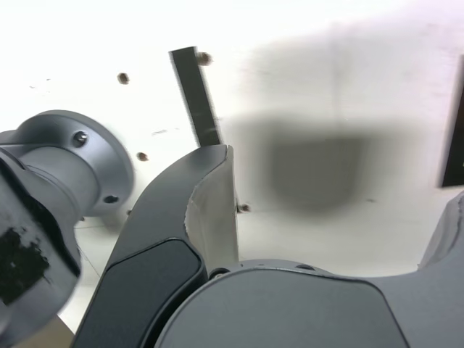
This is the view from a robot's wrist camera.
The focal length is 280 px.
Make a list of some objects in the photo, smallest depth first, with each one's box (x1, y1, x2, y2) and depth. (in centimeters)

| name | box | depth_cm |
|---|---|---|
| black rectangular object | [170, 47, 220, 146] | 20.0 |
| black rectangular object | [442, 58, 464, 187] | 22.5 |

